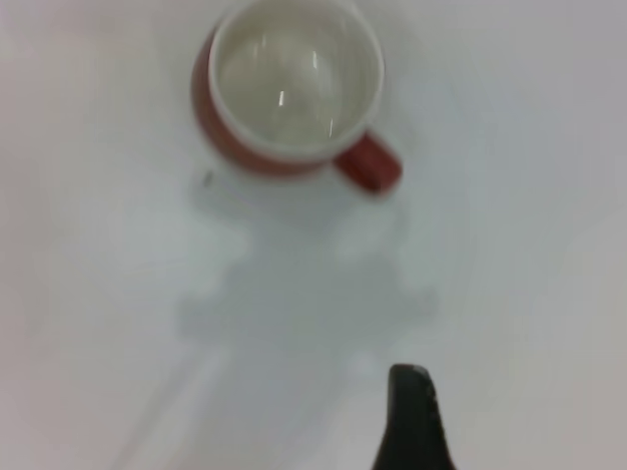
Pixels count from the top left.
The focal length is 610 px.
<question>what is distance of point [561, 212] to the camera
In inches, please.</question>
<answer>15.5 in</answer>
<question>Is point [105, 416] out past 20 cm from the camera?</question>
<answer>yes</answer>
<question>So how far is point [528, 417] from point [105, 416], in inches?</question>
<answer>10.5 in</answer>
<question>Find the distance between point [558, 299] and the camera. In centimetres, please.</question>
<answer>39.9 cm</answer>
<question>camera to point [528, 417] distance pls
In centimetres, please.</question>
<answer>40.4 cm</answer>
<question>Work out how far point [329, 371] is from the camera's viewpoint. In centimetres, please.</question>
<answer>37.6 cm</answer>
